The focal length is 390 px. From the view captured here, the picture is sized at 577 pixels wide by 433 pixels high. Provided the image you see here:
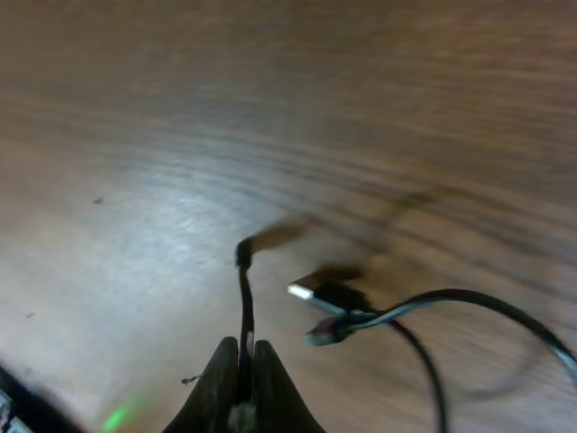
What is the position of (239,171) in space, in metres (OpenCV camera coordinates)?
(-0.022, -0.020, 0.171)

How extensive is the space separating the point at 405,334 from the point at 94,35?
0.653 feet

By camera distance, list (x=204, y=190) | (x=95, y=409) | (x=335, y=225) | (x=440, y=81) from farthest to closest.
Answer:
(x=95, y=409) > (x=204, y=190) > (x=335, y=225) > (x=440, y=81)

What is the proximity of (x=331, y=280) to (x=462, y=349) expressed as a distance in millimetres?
54

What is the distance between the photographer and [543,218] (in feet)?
0.406

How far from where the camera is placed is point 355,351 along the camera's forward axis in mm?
175

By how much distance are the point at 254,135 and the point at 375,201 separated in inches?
2.19

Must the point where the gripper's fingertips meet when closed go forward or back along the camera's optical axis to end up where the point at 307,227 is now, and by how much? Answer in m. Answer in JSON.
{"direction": "forward", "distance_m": 0.070}

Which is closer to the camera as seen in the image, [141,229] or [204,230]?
[204,230]

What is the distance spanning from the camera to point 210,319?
0.215m

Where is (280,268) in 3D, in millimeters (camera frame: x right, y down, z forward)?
(-4, 24, 179)

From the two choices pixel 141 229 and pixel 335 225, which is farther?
pixel 141 229

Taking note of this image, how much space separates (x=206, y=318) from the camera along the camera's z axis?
21.6cm

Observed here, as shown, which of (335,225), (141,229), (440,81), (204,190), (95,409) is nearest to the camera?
(440,81)

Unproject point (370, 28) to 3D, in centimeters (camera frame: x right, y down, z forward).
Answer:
(2.6, -6.0, 12.7)

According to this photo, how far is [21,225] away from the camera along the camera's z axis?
0.290 meters

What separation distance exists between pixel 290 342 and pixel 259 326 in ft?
0.059

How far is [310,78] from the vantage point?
14.2 cm

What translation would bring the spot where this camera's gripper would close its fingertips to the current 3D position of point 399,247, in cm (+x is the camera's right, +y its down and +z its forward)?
(5.0, -2.3, 5.4)

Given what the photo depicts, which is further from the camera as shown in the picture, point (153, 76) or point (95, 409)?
point (95, 409)

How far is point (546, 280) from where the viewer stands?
0.425ft

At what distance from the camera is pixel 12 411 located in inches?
15.80

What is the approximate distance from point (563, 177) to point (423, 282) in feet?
0.179

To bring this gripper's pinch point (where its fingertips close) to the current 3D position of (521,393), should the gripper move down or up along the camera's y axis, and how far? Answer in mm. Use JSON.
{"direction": "down", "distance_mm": 28}

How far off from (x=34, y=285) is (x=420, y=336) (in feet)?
1.025

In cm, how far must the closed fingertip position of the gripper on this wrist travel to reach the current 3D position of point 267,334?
10.6

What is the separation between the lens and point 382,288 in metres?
0.158
